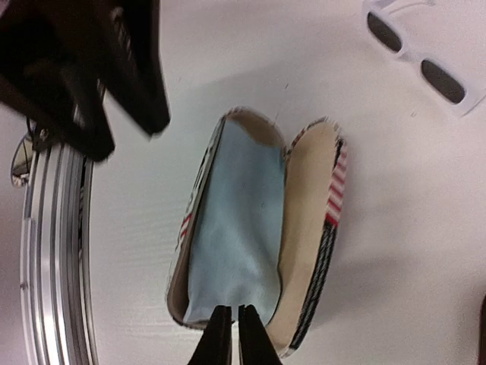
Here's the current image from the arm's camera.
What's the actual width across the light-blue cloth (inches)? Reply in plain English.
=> Somewhere near 2.3 inches.
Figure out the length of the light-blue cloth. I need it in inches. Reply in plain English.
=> Best guess, 4.8 inches.
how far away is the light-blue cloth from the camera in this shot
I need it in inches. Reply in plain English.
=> Approximately 6.6 inches.
